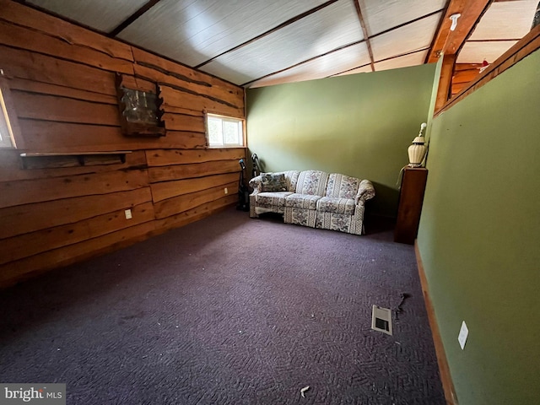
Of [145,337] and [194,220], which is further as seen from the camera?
[194,220]

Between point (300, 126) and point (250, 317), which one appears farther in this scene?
point (300, 126)

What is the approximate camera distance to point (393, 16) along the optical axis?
2.37 metres

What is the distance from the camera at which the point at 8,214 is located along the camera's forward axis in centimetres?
187

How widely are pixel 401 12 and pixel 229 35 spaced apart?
183cm

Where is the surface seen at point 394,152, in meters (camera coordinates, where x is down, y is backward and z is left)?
(-0.81, -3.57, -2.02)

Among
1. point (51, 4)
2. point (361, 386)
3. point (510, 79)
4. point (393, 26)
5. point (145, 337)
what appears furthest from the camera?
point (393, 26)

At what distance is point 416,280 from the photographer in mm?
2021

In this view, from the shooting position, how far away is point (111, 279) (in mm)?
2084

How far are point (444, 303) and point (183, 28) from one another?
10.8ft

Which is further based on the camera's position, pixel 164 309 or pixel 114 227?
pixel 114 227

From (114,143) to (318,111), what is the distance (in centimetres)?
319

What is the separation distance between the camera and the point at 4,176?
1819 mm

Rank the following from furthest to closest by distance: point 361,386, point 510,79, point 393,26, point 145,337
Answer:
point 393,26 → point 145,337 → point 361,386 → point 510,79

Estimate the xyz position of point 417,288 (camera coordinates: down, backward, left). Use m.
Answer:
(0.75, -1.90, -1.27)

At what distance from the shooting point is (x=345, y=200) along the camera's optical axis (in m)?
3.23

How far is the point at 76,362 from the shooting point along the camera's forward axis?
50.5 inches

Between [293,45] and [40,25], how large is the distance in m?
2.51

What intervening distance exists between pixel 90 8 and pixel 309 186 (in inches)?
129

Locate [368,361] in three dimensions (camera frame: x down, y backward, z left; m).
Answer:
(0.92, -1.28, -0.57)

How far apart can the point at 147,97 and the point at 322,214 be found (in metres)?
2.82

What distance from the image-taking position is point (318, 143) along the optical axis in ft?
13.4

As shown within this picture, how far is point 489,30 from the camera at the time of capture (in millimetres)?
2566
